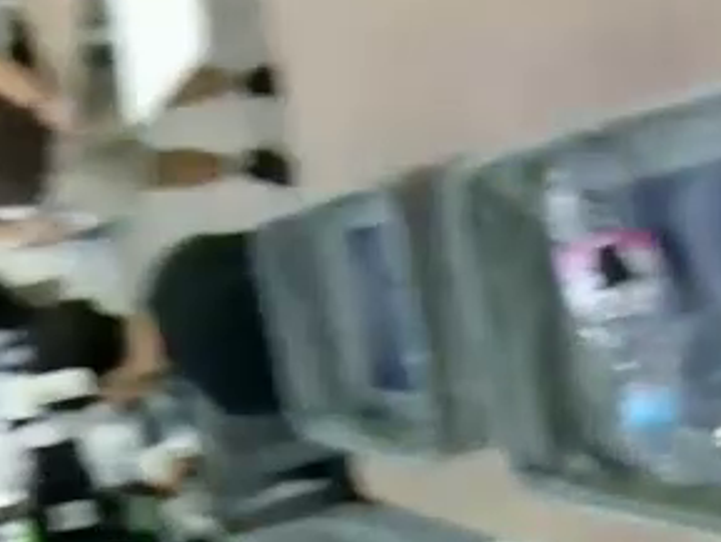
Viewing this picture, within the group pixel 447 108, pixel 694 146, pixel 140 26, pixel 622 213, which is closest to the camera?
pixel 694 146

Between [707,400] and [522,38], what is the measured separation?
28.3 centimetres

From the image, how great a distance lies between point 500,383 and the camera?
1.917ft

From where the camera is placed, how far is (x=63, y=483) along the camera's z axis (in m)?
0.74

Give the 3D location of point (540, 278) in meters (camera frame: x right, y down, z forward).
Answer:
(0.119, 0.004, 0.602)

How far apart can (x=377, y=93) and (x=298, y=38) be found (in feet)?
0.57

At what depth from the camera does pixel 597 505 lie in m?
0.52

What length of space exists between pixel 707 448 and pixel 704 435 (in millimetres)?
11

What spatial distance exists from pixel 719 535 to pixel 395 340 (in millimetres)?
467

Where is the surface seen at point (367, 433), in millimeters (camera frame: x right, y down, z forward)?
(7, 145, 813)

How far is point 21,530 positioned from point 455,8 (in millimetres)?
542

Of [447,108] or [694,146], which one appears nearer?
[694,146]

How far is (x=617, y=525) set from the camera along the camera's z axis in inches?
24.47

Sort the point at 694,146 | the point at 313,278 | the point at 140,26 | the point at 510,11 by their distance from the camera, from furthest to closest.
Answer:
the point at 140,26
the point at 313,278
the point at 510,11
the point at 694,146

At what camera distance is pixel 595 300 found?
503 millimetres

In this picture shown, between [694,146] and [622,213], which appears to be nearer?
[694,146]

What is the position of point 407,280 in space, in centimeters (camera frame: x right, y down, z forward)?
(3.4, 0.7, 65.6)

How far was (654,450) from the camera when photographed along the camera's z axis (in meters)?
0.56

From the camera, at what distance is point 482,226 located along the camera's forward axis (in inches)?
23.05

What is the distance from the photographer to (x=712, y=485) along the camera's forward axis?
0.51 m

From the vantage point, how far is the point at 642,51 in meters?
0.53

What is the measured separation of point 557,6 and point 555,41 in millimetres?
24
